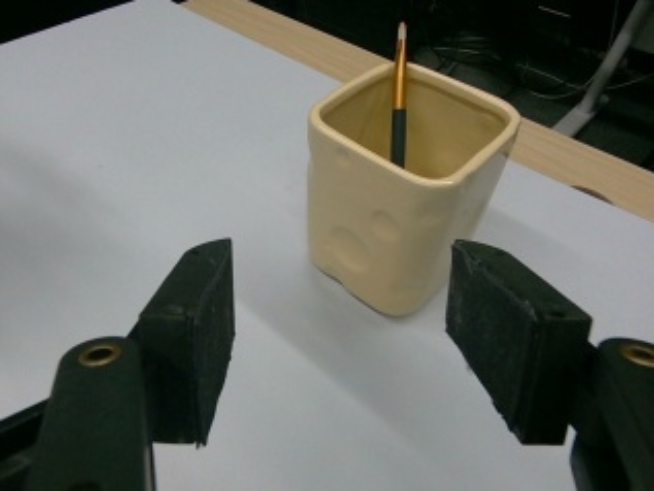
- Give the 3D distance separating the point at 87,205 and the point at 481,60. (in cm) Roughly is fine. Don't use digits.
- one hundred eighty-three centimetres
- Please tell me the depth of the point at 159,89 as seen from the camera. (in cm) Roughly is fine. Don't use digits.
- forty-two centimetres
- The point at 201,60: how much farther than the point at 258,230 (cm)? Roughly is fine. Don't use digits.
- fifteen centimetres
